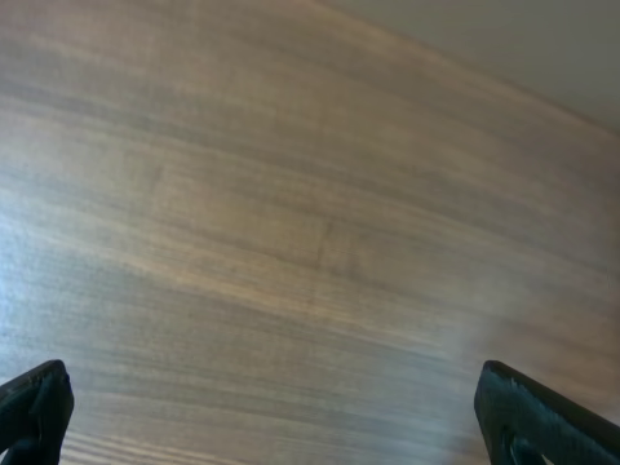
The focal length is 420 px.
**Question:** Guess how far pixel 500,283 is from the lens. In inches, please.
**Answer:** About 18.3 in.

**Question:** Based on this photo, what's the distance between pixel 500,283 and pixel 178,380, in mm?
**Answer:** About 345 mm.

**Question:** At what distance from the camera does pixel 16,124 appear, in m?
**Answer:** About 0.333 m.

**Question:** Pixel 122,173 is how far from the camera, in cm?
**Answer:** About 35.3 cm.

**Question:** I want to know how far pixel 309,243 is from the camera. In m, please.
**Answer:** About 0.397 m.

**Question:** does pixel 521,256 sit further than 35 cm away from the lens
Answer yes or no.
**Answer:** Yes.

